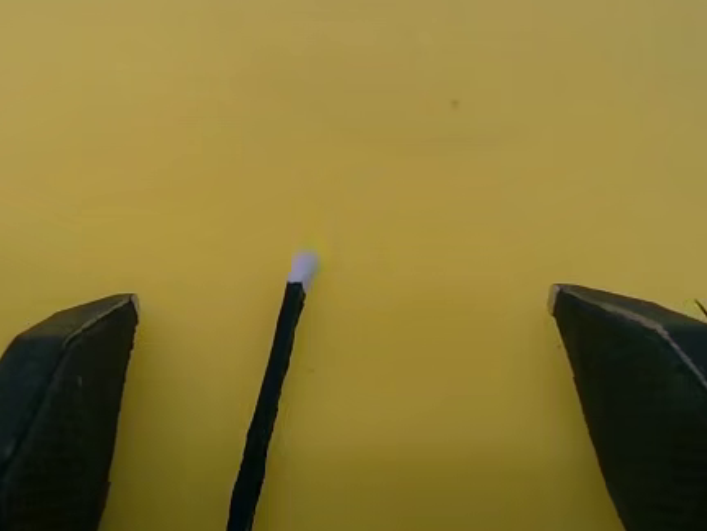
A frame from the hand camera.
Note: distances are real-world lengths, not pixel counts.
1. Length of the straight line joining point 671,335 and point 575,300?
0.019 m
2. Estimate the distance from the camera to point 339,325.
0.103 m
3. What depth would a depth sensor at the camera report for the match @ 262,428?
0.092 m
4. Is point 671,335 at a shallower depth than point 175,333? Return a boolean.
true
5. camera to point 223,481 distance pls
0.087 m
